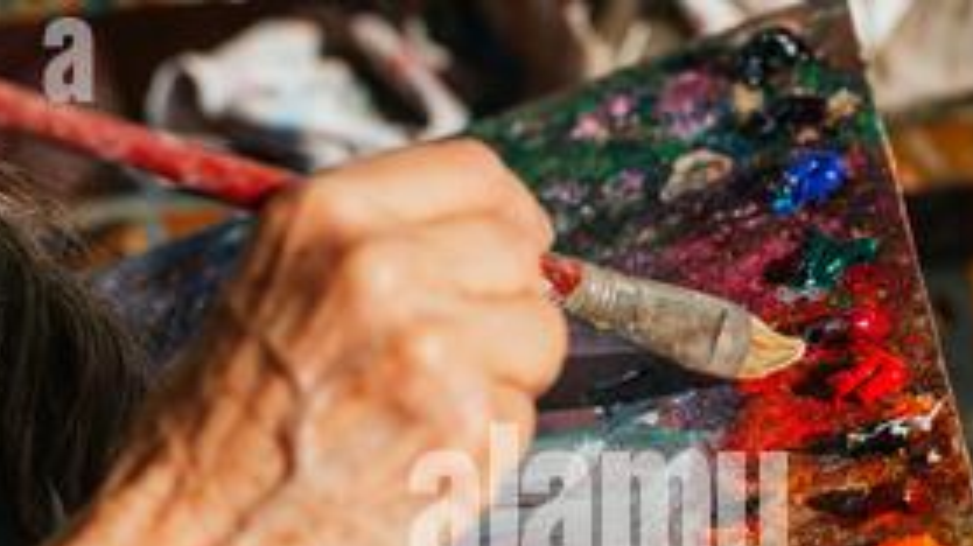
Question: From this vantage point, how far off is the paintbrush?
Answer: Around 0.696 m.

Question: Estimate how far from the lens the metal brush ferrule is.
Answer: Around 0.766 m.

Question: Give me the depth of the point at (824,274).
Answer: Around 0.786 m.

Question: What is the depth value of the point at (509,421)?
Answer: Around 0.692 m.

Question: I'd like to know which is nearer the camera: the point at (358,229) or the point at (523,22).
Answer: The point at (358,229).

